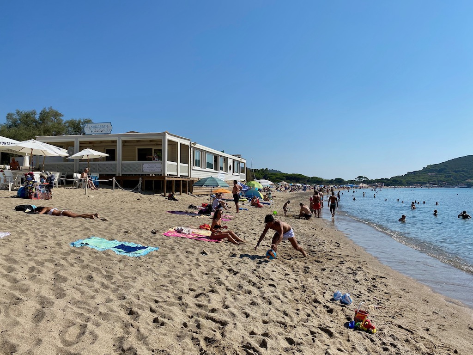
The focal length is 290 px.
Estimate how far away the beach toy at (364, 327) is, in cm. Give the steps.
Edges: (354, 323), (376, 329)
Actual size ≈ 30.3 cm
Apparent size = √((376 − 354)² + (329 − 323)²) = 23 px
Depth = focal length × actual size / apparent size = 290 × 30.3 / 23 = 382.0 cm
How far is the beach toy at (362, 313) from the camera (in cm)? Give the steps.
Edges: (363, 301), (363, 323)
Actual size ≈ 29.7 cm
Apparent size = 323 − 301 = 22 px
Depth = focal length × actual size / apparent size = 290 × 29.7 / 22 = 391.5 cm
